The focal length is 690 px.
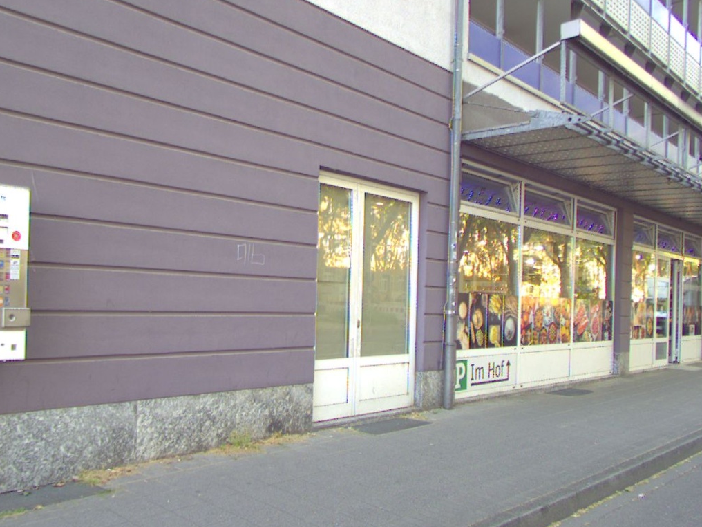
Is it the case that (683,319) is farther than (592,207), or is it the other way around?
(683,319)

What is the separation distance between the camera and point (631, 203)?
13697mm

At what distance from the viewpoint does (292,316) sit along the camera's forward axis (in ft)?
20.8

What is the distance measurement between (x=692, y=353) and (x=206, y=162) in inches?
602

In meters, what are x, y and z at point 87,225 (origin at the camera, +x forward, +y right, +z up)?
(4.59, -1.84, 0.27)

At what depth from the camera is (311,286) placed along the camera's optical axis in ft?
21.3

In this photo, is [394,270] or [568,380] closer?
[394,270]

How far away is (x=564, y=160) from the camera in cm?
1045

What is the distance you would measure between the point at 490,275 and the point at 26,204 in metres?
26.2

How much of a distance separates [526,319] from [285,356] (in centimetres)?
525

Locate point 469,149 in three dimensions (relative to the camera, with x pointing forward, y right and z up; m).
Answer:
(8.93, 1.42, 1.35)

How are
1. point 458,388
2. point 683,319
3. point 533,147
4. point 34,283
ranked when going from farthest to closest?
1. point 683,319
2. point 533,147
3. point 458,388
4. point 34,283

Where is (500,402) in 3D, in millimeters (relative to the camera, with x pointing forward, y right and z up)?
(8938, 1835, -1678)

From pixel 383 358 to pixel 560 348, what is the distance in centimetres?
481

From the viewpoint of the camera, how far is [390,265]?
7.87 m

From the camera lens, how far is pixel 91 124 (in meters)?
4.67

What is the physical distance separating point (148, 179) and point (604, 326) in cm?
1007

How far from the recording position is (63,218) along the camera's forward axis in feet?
14.6

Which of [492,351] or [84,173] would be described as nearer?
[84,173]

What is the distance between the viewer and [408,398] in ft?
26.2

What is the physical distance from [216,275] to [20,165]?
1.85 m

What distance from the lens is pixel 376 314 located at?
24.9 ft

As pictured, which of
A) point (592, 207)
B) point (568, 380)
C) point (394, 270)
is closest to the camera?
point (394, 270)
